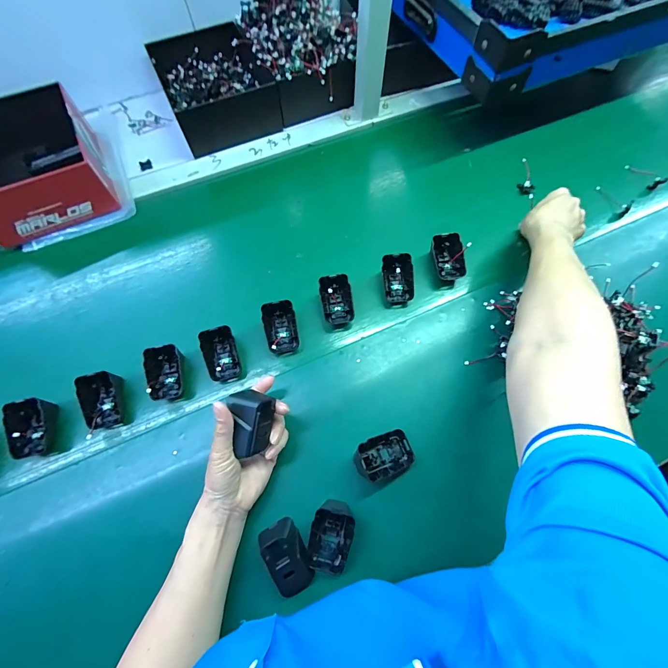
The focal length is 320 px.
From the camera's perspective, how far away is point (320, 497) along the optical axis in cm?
39.6

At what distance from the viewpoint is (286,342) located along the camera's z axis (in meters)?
0.455

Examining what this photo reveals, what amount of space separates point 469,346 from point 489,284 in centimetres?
10.8

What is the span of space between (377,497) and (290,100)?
668mm

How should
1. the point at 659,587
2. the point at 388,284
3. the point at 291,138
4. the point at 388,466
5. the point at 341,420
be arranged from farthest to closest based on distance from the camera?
the point at 291,138 → the point at 388,284 → the point at 341,420 → the point at 388,466 → the point at 659,587

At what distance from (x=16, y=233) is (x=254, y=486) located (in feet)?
1.799

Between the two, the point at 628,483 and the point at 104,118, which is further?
the point at 104,118

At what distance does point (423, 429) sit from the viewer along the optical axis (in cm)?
42.2

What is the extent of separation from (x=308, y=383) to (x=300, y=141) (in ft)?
1.566

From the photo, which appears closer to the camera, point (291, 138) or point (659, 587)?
point (659, 587)

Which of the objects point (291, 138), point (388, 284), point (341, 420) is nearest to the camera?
point (341, 420)

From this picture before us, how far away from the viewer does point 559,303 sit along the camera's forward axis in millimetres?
294

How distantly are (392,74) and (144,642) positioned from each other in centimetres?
107.7

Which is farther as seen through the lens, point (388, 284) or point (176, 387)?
point (388, 284)

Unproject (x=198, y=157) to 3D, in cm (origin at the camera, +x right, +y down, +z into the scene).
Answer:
(-25.4, -33.0, 60.7)

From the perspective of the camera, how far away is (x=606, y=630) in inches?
5.49

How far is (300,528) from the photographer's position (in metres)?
0.382

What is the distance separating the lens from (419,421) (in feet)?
1.394

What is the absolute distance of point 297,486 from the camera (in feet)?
1.309

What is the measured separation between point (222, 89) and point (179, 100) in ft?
0.289

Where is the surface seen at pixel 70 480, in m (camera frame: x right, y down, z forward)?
(-0.331, 0.184, 0.408)

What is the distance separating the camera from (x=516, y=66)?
0.483 metres

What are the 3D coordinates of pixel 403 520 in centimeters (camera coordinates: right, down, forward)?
(8.0, 21.4, 37.2)
